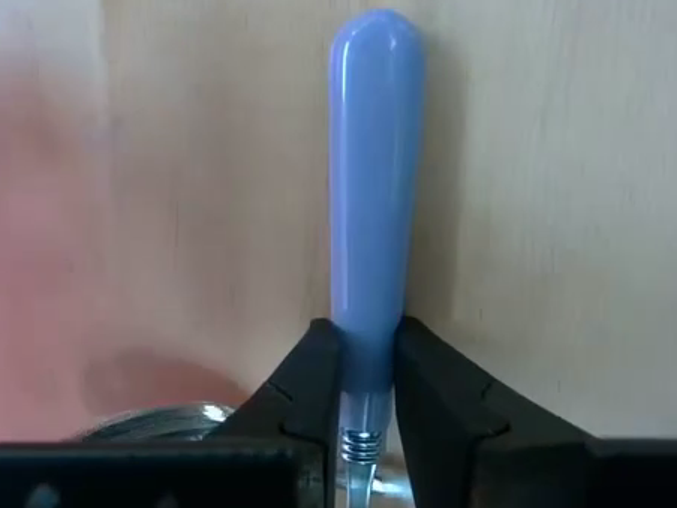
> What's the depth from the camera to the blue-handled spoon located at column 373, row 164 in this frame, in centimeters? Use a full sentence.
The distance from the camera to the blue-handled spoon located at column 373, row 164 is 9.2 cm.
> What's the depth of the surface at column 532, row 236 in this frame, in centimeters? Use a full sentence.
The distance from the camera to the surface at column 532, row 236 is 10.3 cm.
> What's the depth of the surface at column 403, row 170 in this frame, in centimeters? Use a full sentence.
The distance from the camera to the surface at column 403, row 170 is 9.3 cm.
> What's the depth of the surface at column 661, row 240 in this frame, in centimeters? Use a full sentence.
The distance from the camera to the surface at column 661, row 240 is 10.1 cm.
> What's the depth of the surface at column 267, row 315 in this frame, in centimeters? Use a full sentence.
The distance from the camera to the surface at column 267, row 315 is 11.3 cm.
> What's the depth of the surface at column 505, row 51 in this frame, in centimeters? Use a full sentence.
The distance from the camera to the surface at column 505, row 51 is 9.6 cm.
